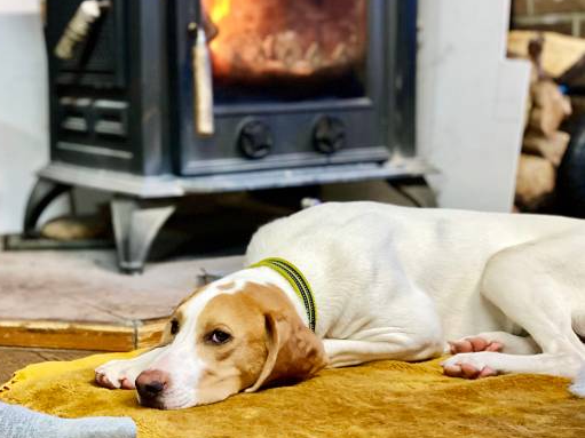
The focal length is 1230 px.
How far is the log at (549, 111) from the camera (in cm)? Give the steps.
Edges: (547, 79), (547, 135)
Physical size ≈ 17.5 cm
Size in pixels = 135 - 79 = 56 px
Depth = focal length · physical size / size in pixels = 1230 · 17.5 / 56 = 384.4 cm
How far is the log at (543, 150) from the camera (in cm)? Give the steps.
Edges: (521, 147), (567, 147)
Physical size ≈ 14.2 cm
Size in pixels = 567 - 521 = 46 px
Depth = focal length · physical size / size in pixels = 1230 · 14.2 / 46 = 379.7 cm
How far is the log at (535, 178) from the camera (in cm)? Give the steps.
Edges: (533, 155), (533, 209)
Physical size ≈ 16.9 cm
Size in pixels = 209 - 155 = 54 px
Depth = focal length · physical size / size in pixels = 1230 · 16.9 / 54 = 384.9 cm
